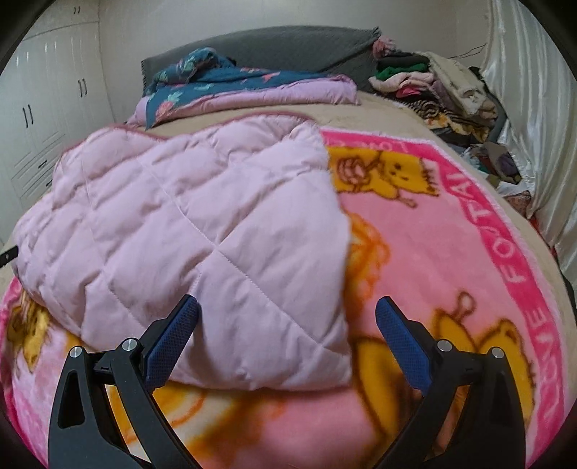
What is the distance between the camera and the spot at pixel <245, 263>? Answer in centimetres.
11.4 centimeters
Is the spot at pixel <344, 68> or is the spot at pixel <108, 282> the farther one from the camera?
the spot at pixel <344, 68>
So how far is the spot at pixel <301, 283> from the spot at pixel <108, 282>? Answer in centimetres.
12.5 centimeters
